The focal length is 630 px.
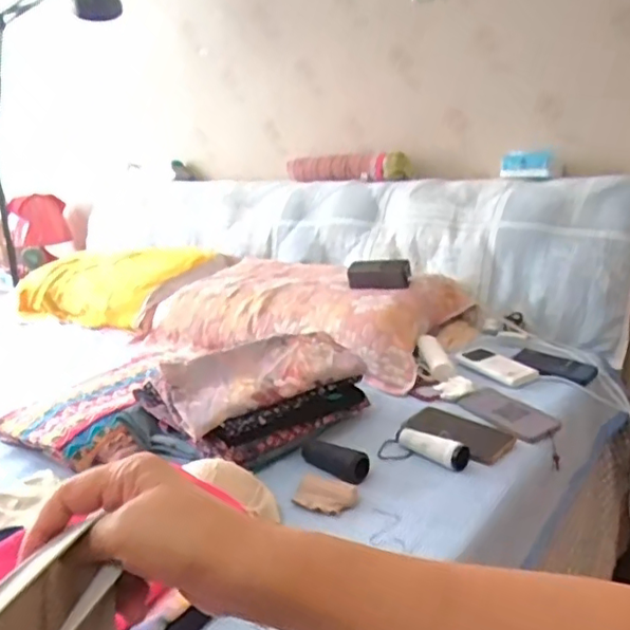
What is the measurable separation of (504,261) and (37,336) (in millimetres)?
1179

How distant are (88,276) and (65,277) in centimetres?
6.1

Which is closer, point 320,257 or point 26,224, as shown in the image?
point 320,257

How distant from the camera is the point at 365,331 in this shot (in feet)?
3.815

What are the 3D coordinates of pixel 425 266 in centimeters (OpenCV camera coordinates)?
(26.1, -11.4, 149.4)

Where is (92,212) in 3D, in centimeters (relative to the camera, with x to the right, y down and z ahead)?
(-88.2, -40.4, 250.9)

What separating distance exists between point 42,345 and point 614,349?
132.7 centimetres

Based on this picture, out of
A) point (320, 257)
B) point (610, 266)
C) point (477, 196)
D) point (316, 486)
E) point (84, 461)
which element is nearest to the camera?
point (316, 486)

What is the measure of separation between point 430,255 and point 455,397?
0.463 metres

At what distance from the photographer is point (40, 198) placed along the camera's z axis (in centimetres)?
244.4

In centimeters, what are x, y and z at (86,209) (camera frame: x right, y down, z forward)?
(-90.8, -41.7, 250.9)

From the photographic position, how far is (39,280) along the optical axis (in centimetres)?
171.7

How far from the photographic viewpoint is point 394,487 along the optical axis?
85.9cm

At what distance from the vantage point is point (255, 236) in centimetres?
172.7

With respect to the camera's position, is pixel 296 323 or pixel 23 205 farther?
pixel 23 205

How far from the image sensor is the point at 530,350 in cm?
122.8

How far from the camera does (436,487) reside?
0.854 metres

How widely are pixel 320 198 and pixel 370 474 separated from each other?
886 mm

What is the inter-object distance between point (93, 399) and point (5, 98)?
5.173ft

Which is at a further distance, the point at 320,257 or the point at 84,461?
the point at 320,257

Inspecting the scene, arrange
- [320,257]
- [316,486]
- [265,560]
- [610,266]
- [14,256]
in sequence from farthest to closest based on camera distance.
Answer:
[14,256]
[320,257]
[610,266]
[316,486]
[265,560]

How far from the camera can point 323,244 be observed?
166.0 cm

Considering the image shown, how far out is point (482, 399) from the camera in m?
1.062
